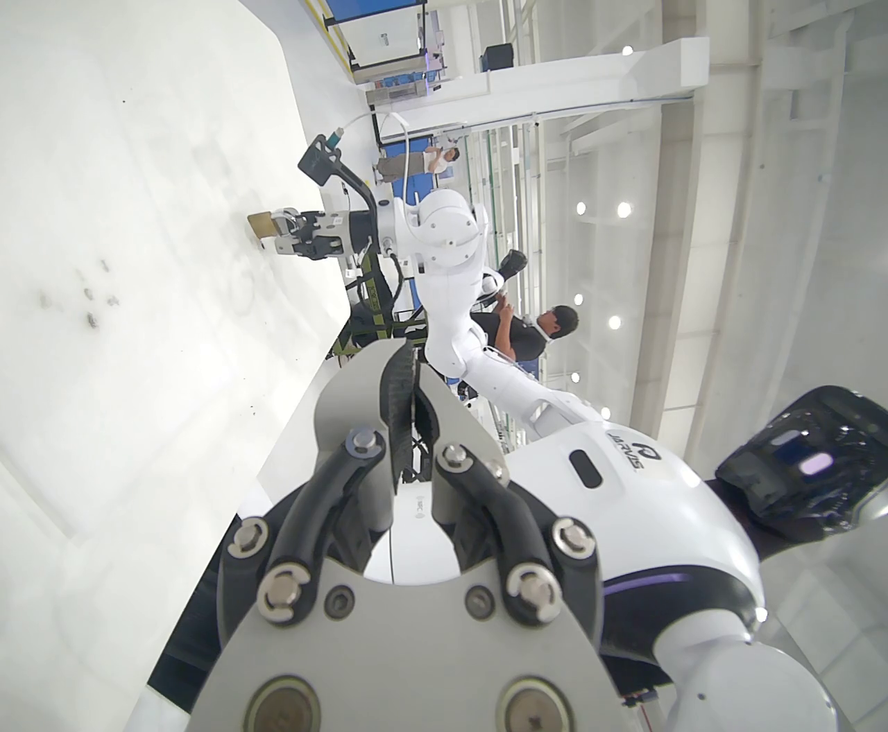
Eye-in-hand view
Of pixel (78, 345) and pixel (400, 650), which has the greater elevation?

pixel (400, 650)

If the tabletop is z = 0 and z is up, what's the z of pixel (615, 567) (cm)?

38.8 cm

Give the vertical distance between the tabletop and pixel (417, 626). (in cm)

23.2 cm

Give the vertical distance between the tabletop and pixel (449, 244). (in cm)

26.4 cm

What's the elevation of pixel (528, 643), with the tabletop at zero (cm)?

25.0 cm

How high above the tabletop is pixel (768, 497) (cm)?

62.5 cm

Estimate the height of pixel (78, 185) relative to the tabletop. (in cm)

0.0 cm

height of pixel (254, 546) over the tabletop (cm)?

19.5 cm

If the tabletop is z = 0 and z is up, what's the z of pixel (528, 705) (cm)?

24.8 cm

